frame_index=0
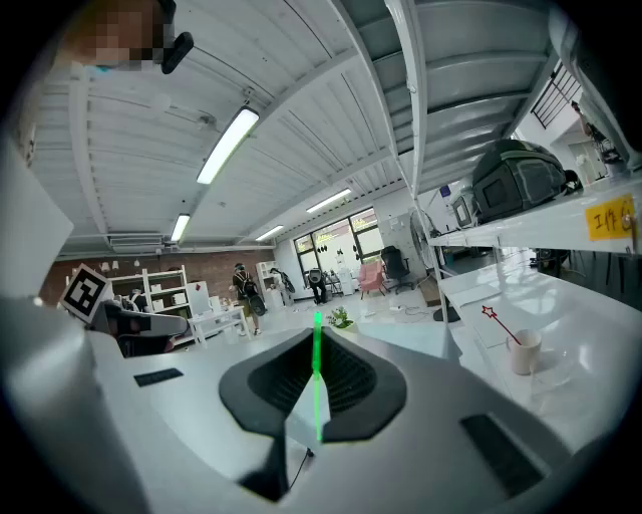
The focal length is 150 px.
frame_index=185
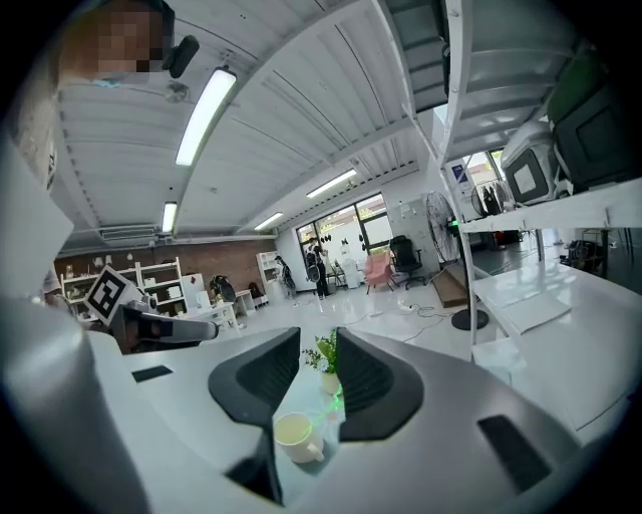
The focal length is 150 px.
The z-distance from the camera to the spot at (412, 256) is 313 cm.
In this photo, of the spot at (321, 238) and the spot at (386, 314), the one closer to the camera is the spot at (386, 314).
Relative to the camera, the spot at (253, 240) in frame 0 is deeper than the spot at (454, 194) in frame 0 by 445 cm.
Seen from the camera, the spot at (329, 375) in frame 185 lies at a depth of 37 cm.
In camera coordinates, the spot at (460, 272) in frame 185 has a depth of 218 cm.
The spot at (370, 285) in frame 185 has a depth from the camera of 329 cm.
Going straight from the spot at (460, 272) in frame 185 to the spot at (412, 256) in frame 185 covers 111 cm.
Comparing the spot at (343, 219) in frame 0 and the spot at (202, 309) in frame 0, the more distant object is the spot at (343, 219) in frame 0.
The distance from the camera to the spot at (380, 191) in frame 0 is 421 cm.
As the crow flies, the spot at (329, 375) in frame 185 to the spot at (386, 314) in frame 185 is 210 cm.
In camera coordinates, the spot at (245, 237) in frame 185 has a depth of 459 cm.
